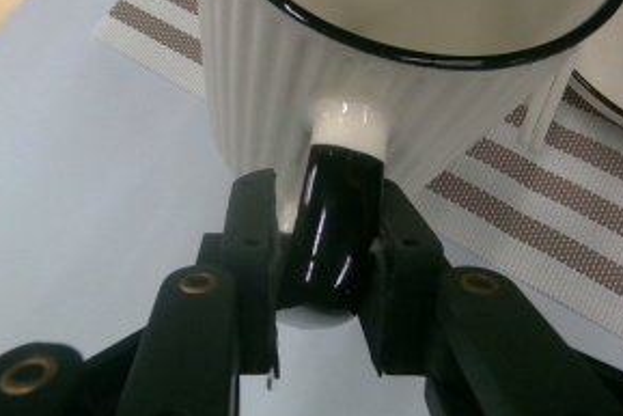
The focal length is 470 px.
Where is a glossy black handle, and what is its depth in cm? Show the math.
Pixel: (337, 227)
Endpoints: (316, 307), (353, 152)
Span in pixels = √((353 − 316)² + (307 − 152)²) = 159 px
Physical span ≈ 2.5 cm
Distance = focal length × physical span / span in pixels = 470 × 2.5 / 159 = 7.4 cm
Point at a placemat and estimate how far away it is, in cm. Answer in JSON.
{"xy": [587, 214], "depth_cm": 19.3}
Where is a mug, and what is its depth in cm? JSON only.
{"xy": [397, 89], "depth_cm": 6.7}
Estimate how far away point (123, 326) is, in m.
0.198
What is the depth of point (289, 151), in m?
0.097
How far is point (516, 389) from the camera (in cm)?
5.1
